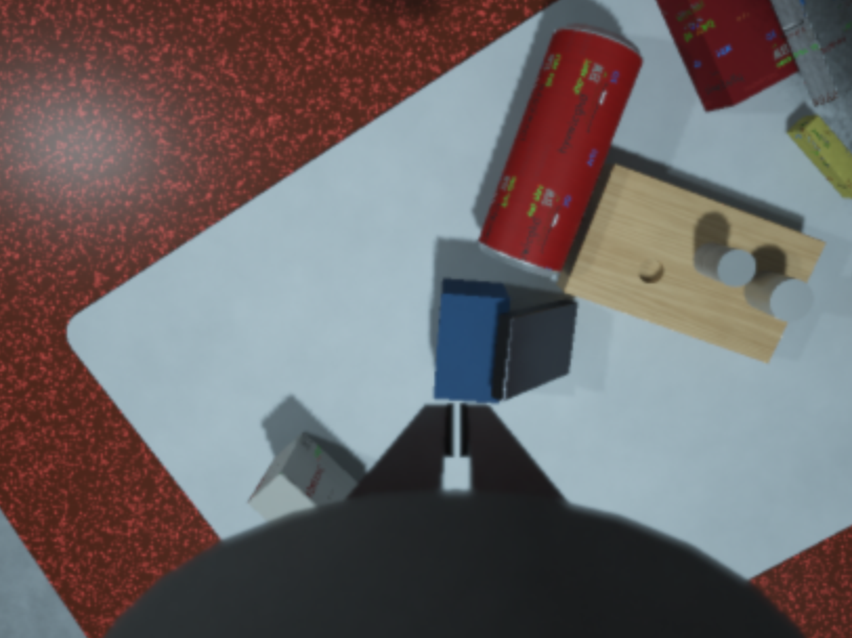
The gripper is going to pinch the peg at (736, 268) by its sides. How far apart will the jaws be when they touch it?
2 centimetres
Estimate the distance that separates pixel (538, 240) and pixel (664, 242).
9 centimetres
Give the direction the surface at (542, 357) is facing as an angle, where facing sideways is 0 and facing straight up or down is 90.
42 deg
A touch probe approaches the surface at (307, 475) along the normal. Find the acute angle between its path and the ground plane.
0 deg
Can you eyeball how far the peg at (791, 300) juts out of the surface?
3 centimetres
